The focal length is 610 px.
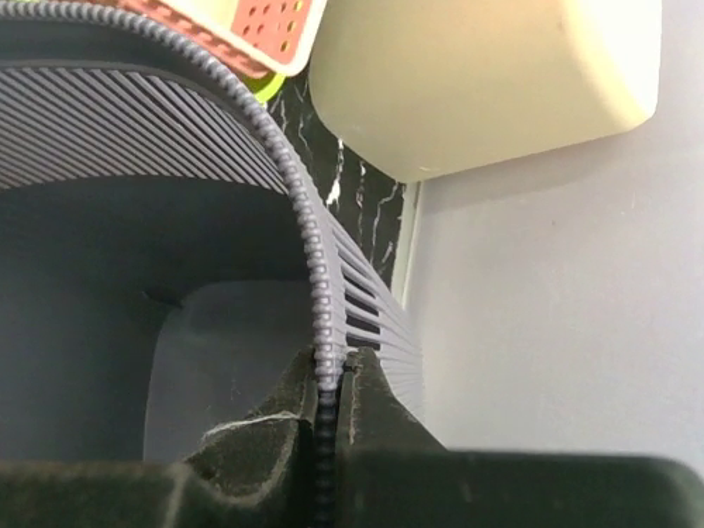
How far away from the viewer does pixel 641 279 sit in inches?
21.96

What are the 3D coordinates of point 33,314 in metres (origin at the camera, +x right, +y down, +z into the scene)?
(-0.138, 0.022, 0.266)

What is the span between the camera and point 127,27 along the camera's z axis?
14.3cm

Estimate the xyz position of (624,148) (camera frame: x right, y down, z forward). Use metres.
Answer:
(0.275, -0.116, 0.612)

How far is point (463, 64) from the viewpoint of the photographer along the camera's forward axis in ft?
1.64

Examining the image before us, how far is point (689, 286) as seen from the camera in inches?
20.74

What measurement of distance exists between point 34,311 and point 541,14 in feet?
1.28

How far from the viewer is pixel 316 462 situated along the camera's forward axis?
9.6cm

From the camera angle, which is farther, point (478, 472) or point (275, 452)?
point (275, 452)

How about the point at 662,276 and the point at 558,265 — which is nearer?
the point at 662,276

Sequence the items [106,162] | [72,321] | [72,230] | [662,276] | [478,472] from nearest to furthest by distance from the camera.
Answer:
[478,472] < [106,162] < [72,230] < [72,321] < [662,276]

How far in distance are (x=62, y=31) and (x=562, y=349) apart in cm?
53.9

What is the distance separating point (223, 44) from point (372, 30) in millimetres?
215

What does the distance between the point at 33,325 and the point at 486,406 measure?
473mm

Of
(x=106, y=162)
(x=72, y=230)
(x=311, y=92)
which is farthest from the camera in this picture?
(x=311, y=92)

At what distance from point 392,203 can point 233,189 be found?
0.49 metres

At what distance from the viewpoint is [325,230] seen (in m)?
0.13

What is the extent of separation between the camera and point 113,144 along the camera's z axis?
7.59 inches

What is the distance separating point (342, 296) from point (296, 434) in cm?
4.3

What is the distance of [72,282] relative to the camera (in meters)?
0.27

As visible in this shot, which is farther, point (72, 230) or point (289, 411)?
point (72, 230)

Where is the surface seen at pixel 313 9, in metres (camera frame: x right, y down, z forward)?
(-0.026, -0.169, 0.412)

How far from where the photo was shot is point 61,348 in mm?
274
